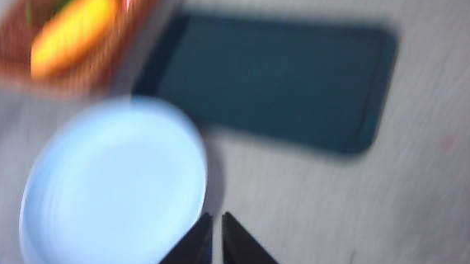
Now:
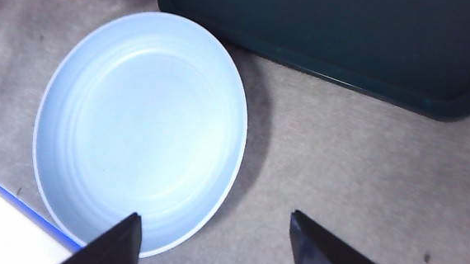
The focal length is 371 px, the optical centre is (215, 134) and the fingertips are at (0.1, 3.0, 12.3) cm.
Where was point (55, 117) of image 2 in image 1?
[40, 191]
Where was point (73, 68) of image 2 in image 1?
[57, 151]
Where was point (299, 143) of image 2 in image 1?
[247, 191]
